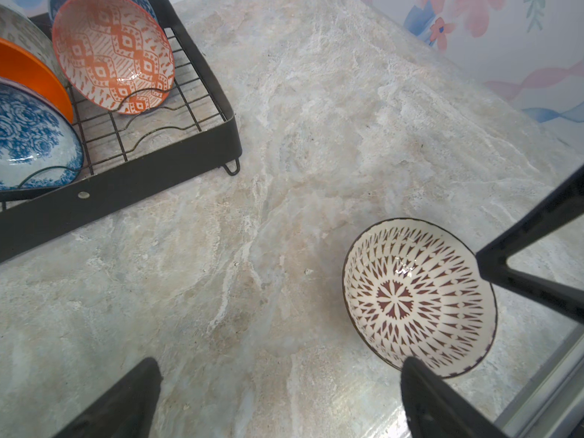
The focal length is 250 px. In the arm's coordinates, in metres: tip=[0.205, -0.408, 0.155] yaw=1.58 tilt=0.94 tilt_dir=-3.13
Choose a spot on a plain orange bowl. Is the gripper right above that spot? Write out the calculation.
Plain orange bowl: pixel (20, 65)
Where the gripper would land: (279, 369)
Offset right in the picture ≈ -0.265 m
Offset up in the picture ≈ 0.265 m
Picture right, in the arm's axes = (cos(yaw), sin(yaw)) = (cos(1.58), sin(1.58)) = (-0.009, 1.000)
Picture up, in the arm's axes = (-sin(yaw), cos(yaw)) = (-1.000, -0.009)
Move = offset right · picture right + offset up · picture up = -0.265 · (-0.009, 1.000) + 0.265 · (-1.000, -0.009) = (-0.263, -0.267) m
Goal = tip + move = (0.205, -0.408) + (-0.263, -0.267) = (-0.058, -0.675) m
Distance to move = √((-0.263)² + (-0.267)²) = 0.375 m
Lined up (within 0.02 m)? 0.375 ≥ 0.02, so no
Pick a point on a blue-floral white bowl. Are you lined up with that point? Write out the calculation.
Blue-floral white bowl: pixel (0, 136)
Where the gripper would land: (279, 369)
Offset right in the picture ≈ -0.292 m
Offset up in the picture ≈ 0.209 m
Picture right, in the arm's axes = (cos(yaw), sin(yaw)) = (cos(1.58), sin(1.58)) = (-0.009, 1.000)
Picture up, in the arm's axes = (-sin(yaw), cos(yaw)) = (-1.000, -0.009)
Move = offset right · picture right + offset up · picture up = -0.292 · (-0.009, 1.000) + 0.209 · (-1.000, -0.009) = (-0.206, -0.294) m
Goal = tip + move = (0.205, -0.408) + (-0.206, -0.294) = (-0.001, -0.702) m
Distance to move = √((-0.206)² + (-0.294)²) = 0.359 m
Lined up (within 0.02 m)? 0.359 ≥ 0.02, so no
